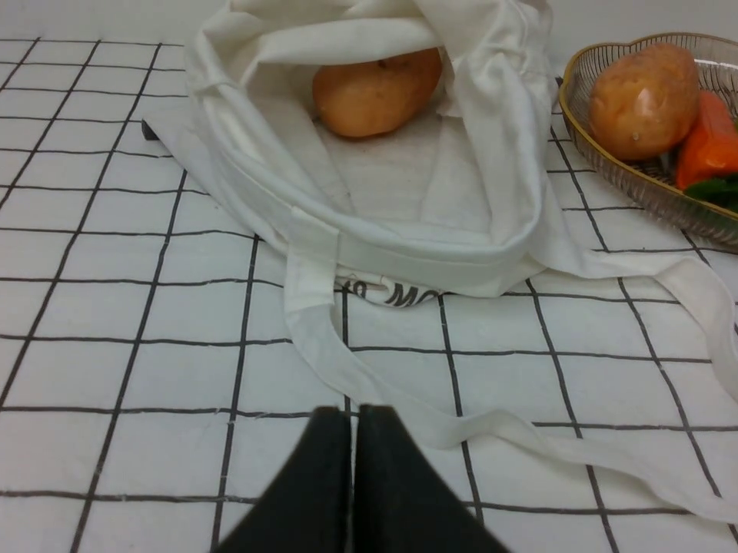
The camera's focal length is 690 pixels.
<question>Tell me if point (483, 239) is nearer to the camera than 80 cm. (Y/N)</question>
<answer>Y.</answer>
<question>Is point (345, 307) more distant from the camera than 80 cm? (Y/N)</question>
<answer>N.</answer>
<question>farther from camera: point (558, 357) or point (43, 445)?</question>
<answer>Point (558, 357).</answer>
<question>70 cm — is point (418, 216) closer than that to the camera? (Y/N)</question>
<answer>Y.</answer>
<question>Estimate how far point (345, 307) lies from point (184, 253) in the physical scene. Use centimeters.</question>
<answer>Around 9.0 cm.</answer>
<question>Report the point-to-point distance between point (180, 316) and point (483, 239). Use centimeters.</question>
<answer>Around 14.9 cm.</answer>
